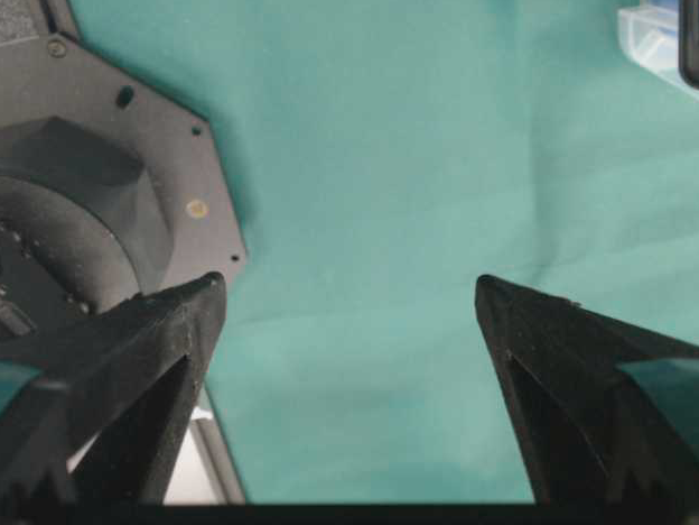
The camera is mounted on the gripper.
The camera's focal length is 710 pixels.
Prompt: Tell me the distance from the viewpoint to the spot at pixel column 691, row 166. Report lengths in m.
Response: 0.442m

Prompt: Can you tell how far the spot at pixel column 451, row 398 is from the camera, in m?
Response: 0.511m

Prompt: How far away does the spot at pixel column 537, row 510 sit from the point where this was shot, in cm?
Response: 8.2cm

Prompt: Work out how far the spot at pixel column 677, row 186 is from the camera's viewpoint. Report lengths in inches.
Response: 17.6in

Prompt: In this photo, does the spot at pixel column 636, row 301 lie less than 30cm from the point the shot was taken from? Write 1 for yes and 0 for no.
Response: 0

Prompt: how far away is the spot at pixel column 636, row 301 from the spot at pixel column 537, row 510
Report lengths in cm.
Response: 44.0cm

